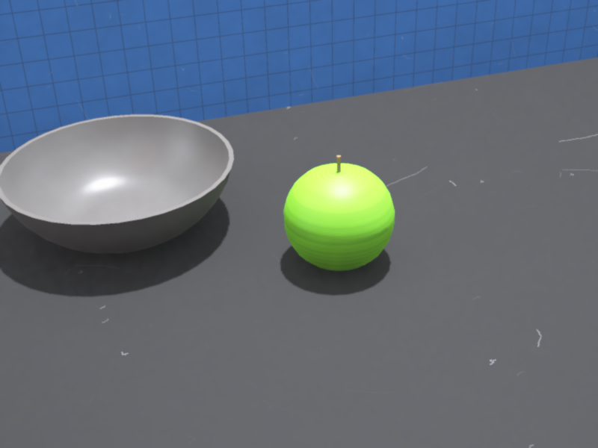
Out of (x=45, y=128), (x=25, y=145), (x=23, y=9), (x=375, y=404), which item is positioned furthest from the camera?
(x=45, y=128)

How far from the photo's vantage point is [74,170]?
0.601 meters

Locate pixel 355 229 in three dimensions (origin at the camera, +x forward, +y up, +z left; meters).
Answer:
(0.484, -0.003, -0.032)

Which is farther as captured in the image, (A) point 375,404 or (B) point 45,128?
(B) point 45,128

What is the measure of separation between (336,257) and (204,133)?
0.515ft

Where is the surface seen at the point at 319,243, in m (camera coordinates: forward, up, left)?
(0.489, -0.011, -0.012)

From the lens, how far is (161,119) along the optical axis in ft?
2.002

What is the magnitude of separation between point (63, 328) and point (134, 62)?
1.527 ft

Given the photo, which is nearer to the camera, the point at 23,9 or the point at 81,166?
the point at 81,166

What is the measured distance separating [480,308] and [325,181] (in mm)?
114

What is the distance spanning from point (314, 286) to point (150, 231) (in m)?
0.102

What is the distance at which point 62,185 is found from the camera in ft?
1.938

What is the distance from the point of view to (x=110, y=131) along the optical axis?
0.613 metres

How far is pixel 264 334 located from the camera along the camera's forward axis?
1.543 feet

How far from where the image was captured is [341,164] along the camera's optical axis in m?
0.510

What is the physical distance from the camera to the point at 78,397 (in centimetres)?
43.2

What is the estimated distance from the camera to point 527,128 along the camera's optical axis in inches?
26.88
